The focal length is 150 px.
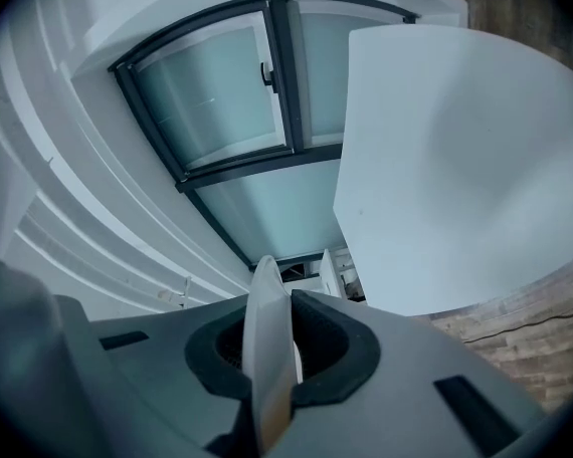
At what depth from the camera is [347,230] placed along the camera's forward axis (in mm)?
710

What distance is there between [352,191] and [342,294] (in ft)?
2.832

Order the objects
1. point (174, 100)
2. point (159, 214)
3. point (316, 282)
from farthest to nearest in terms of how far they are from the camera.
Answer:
point (316, 282)
point (159, 214)
point (174, 100)

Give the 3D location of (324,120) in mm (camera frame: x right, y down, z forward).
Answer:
(235, -671, 791)

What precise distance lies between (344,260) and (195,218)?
241.7 centimetres

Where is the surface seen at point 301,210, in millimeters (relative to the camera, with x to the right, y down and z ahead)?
(141, -179, 1452)

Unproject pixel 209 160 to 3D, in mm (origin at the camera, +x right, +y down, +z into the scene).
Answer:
(-517, -456, 892)

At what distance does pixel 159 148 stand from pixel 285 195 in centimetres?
98.2

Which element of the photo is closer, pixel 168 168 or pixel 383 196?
pixel 383 196

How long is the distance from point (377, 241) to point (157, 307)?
4.353 feet

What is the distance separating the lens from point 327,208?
4.835 ft

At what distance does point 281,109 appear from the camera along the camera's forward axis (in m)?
0.691

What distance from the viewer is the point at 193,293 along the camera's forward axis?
1.198 meters

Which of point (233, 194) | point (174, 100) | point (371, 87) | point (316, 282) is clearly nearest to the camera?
point (371, 87)

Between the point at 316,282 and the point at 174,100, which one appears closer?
the point at 174,100

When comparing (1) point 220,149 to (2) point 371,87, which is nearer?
(2) point 371,87

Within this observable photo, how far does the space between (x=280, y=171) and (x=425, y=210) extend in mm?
970

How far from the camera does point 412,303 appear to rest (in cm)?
29.5

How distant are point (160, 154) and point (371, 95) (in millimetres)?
1133

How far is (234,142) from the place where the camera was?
0.838m

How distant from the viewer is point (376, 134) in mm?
317

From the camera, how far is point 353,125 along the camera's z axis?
41.2 cm

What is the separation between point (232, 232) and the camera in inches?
63.11
